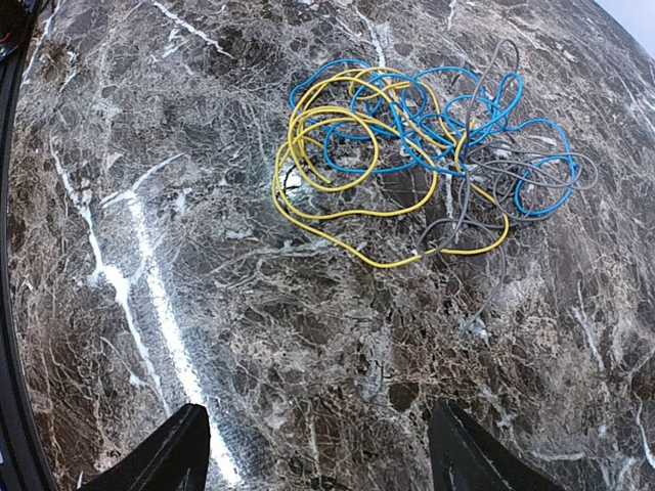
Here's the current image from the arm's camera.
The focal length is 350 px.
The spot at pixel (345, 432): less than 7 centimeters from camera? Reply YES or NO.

NO

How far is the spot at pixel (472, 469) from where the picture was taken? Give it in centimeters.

6.5 centimeters

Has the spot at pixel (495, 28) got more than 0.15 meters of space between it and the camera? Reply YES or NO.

YES

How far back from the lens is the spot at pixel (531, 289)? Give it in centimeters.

18.1 centimeters

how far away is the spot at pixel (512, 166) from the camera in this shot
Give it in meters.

0.206 meters

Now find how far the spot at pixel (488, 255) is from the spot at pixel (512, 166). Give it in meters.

0.068 meters

